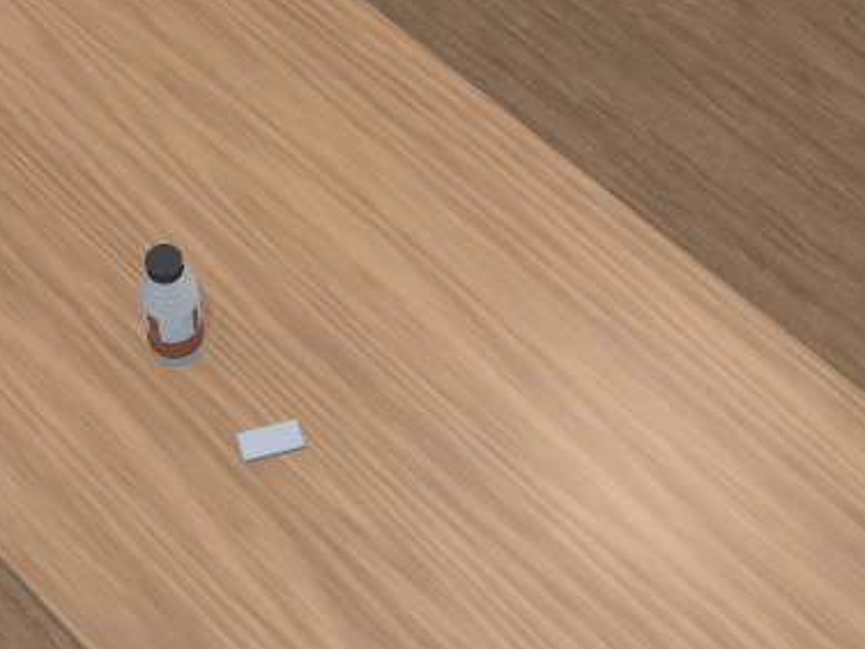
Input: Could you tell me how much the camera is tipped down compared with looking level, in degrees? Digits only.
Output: 59
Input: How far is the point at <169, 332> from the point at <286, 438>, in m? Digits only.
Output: 0.133
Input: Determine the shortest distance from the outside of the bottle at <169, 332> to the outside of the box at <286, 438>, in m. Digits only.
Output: 0.082
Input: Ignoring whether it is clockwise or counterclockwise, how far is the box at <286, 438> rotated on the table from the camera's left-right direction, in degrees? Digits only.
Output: 18
